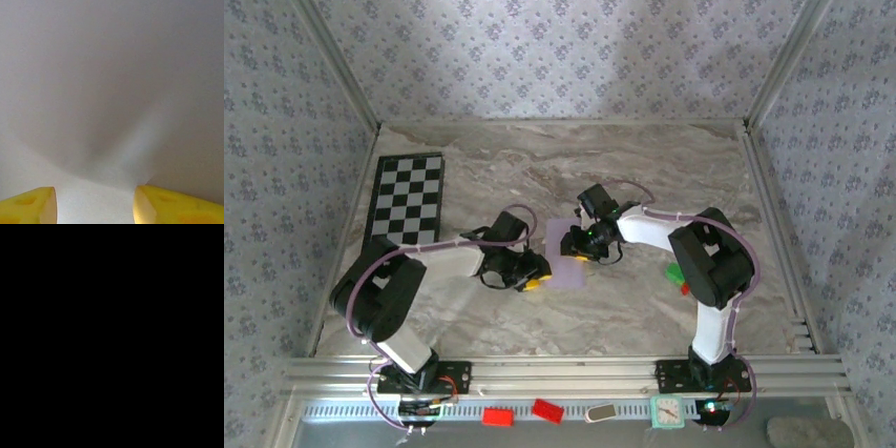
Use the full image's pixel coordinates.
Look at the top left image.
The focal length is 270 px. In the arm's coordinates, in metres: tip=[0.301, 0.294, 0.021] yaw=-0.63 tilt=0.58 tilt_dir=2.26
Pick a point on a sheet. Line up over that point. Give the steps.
Sheet: at (137, 53)
Going straight down, the gripper lands at: (108, 188)
Gap right in the image ≈ 0.011 m
Gap up in the image ≈ 0.050 m
Image right, in the arm's axes = (cos(yaw), sin(yaw)) = (cos(-0.63), sin(-0.63)) = (0.808, -0.589)
Image up, in the arm's axes = (-sin(yaw), cos(yaw)) = (0.589, 0.808)
Move = gap right × image right + gap up × image up = 0.011 × (0.808, -0.589) + 0.050 × (0.589, 0.808) = (0.038, 0.034) m
Goal = tip + move = (0.301, 0.294) + (0.038, 0.034) = (0.339, 0.328) m
Distance to move = √(0.038² + 0.034²) = 0.051 m
Lined up to begin with (within 0.02 m)? 0.051 ≥ 0.02, so no
